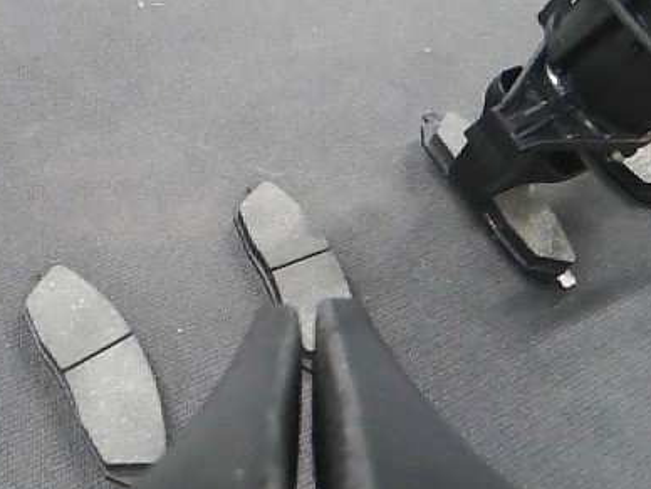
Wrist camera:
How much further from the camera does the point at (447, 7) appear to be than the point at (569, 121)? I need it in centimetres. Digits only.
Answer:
17.5
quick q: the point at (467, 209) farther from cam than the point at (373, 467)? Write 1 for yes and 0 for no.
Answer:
1
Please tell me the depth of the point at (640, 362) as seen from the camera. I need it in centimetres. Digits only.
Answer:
40.1
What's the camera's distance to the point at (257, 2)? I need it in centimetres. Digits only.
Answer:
51.2
